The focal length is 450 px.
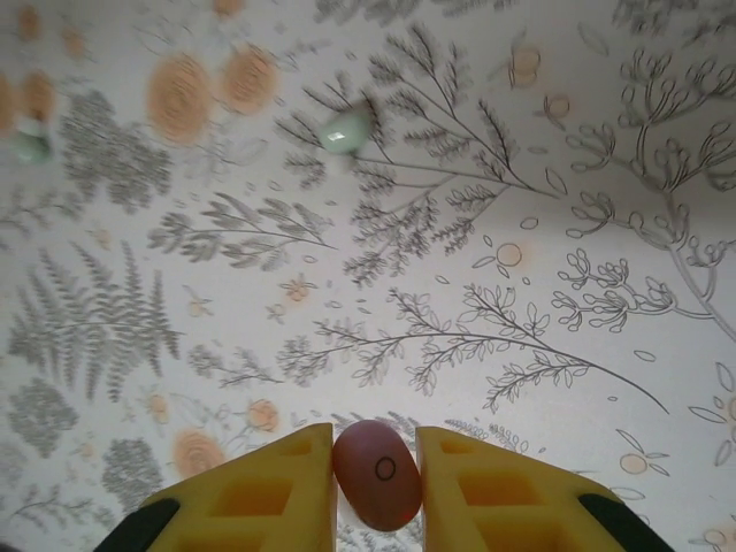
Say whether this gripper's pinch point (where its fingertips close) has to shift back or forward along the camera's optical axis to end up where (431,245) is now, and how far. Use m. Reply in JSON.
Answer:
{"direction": "forward", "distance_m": 0.088}

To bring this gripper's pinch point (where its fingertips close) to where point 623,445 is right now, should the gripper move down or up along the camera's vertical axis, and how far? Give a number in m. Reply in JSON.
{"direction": "down", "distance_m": 0.027}

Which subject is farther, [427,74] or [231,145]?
[231,145]

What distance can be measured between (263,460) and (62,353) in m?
0.27

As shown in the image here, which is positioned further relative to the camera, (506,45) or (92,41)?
(92,41)

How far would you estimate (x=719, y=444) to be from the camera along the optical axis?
153 millimetres

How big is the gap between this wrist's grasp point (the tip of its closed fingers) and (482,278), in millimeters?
99

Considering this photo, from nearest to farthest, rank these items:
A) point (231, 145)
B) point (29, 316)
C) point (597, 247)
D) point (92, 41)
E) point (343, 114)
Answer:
point (597, 247), point (343, 114), point (231, 145), point (92, 41), point (29, 316)

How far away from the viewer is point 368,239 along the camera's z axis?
0.629ft

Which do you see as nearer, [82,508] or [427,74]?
[427,74]

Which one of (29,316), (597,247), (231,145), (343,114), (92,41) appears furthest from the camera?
(29,316)

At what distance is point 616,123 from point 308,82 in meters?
0.12

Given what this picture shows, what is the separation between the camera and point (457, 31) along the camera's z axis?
165mm

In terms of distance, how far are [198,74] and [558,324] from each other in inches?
7.70

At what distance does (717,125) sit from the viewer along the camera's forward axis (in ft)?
0.46

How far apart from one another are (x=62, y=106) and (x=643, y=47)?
0.28 meters

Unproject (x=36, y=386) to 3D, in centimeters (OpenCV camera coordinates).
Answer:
(-22.6, 7.5, 29.9)

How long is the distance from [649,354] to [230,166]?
19.2cm

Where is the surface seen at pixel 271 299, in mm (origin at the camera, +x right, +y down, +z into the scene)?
(-48, 11, 215)

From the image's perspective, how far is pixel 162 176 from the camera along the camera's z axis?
0.753 feet

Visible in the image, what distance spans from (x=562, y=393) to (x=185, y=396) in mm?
193

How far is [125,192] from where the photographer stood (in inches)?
9.49

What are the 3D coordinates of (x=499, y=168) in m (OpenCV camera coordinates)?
(0.048, -0.040, 0.167)

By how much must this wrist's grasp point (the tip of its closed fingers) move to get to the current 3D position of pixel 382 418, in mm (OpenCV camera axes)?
(4, 28, 109)

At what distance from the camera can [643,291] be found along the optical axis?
6.10 inches

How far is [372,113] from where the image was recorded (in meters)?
0.18

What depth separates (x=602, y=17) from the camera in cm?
14.8
